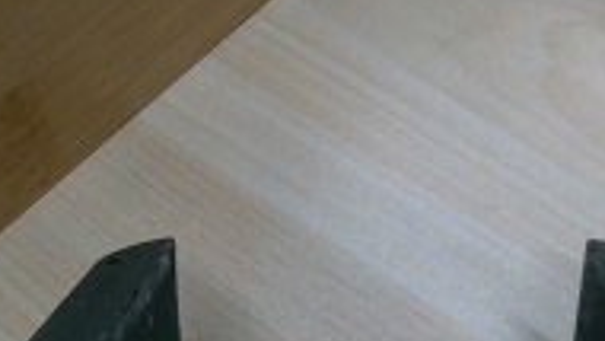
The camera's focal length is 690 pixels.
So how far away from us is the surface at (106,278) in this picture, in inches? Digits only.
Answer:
3.2
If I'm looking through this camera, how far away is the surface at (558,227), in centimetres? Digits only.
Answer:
11.8
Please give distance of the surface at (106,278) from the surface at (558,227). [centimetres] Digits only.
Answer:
7.7
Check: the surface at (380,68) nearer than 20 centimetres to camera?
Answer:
Yes
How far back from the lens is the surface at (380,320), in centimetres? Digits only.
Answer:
11.0
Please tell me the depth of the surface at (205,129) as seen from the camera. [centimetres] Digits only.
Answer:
13.5
